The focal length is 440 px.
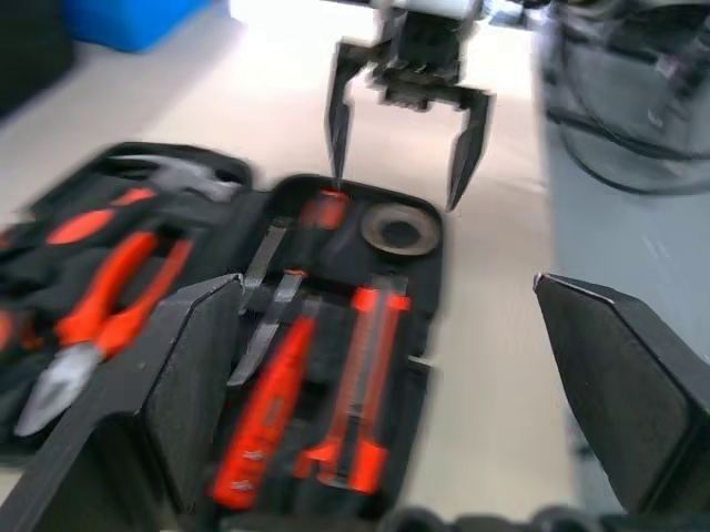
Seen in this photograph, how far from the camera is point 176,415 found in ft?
0.219

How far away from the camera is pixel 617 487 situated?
2.84 inches

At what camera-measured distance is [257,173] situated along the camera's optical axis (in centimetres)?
38.6

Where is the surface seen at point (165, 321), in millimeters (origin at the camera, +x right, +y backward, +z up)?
(-31, -72, -8)

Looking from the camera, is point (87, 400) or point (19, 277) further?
point (19, 277)

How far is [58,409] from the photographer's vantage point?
0.211m

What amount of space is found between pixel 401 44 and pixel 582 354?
0.236 meters

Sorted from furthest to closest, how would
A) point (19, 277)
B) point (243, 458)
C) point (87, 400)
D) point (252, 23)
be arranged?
point (252, 23) > point (19, 277) > point (243, 458) > point (87, 400)

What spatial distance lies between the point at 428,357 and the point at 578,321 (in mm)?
192

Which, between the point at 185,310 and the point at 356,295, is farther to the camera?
the point at 356,295

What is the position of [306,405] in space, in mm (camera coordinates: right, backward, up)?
(-26, -231, -71)

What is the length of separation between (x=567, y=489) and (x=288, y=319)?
174 mm

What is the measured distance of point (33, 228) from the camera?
0.282 meters

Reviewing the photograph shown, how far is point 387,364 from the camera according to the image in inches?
9.70

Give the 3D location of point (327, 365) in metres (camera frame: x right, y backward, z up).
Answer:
(-0.015, -0.244, -0.053)

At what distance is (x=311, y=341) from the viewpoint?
250 millimetres

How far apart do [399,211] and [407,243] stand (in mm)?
33

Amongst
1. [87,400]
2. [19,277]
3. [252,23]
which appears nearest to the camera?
[87,400]

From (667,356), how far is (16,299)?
307 mm

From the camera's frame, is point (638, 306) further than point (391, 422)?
No

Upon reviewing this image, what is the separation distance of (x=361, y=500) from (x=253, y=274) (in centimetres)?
14.7

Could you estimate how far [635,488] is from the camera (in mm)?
68

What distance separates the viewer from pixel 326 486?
203mm
